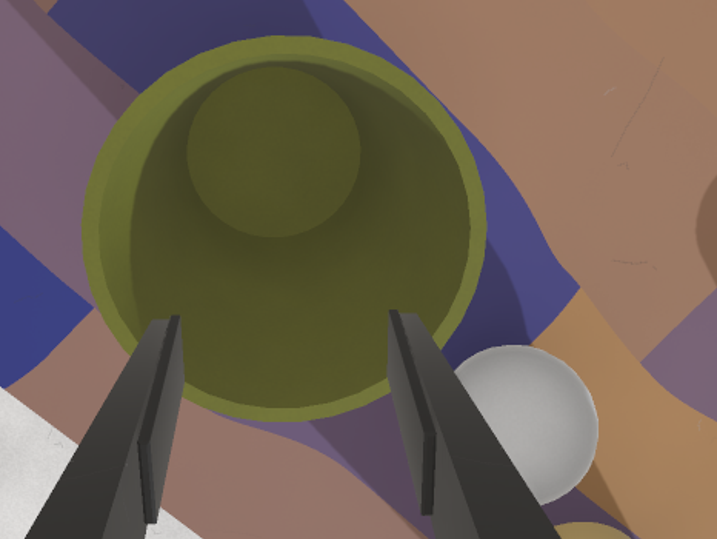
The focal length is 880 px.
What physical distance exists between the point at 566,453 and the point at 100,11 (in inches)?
6.21

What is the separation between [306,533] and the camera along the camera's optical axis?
0.269 metres

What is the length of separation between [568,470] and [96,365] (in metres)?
0.128

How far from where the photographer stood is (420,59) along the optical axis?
22.5 cm

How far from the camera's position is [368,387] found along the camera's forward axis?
16.9 cm

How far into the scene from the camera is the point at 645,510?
11.05 inches

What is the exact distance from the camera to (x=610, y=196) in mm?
244

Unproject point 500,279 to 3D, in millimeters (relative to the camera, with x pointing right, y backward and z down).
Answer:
(40, -248, 3)

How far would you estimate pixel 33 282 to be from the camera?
0.761 feet

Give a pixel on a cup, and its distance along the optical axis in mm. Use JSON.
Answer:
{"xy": [283, 222], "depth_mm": 231}

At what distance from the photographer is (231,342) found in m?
0.183

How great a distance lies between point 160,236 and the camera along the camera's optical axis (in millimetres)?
190

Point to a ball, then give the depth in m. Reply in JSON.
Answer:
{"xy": [536, 415], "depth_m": 0.220}

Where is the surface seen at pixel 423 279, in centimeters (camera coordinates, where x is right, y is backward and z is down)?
(1.3, -17.8, 0.2)

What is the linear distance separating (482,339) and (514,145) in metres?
0.056

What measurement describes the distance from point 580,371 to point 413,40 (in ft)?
0.355
